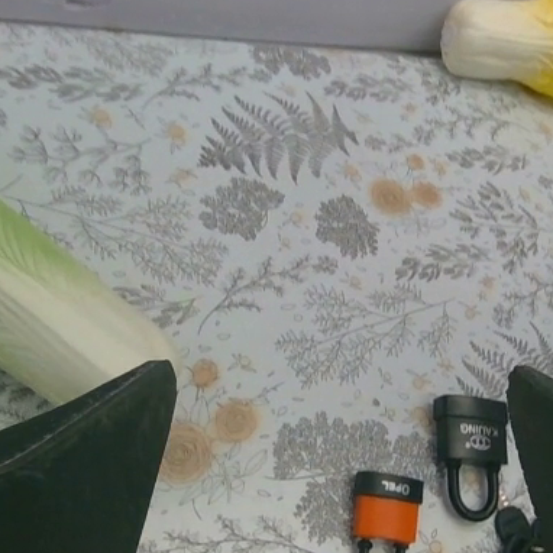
Camera view: the black padlock located at (469, 421) left or right of the gripper?
Answer:
right
Fingertips to the orange-bodied padlock located at (387, 498), what's the distance?
Answer:
0.251 m
How far forward along the gripper's axis does the black padlock located at (469, 421) sit relative to the gripper's fingertips?
Answer:
0.121 m
